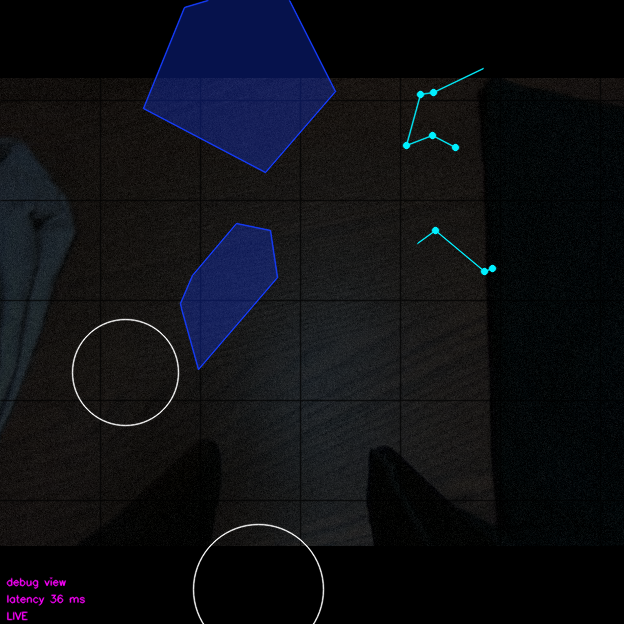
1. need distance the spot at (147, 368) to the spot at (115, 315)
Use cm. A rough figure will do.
5cm
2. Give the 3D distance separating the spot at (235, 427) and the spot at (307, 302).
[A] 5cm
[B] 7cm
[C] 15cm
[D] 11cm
[D]
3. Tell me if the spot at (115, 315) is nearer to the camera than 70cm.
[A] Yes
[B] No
[A]
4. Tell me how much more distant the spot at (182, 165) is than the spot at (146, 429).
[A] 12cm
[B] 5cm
[B]
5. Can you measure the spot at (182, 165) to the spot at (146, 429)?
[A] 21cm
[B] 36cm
[A]
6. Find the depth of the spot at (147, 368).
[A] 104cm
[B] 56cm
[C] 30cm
[C]
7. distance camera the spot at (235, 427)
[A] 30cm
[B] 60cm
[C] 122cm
[A]
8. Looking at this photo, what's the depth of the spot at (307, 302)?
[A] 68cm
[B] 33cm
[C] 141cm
[B]
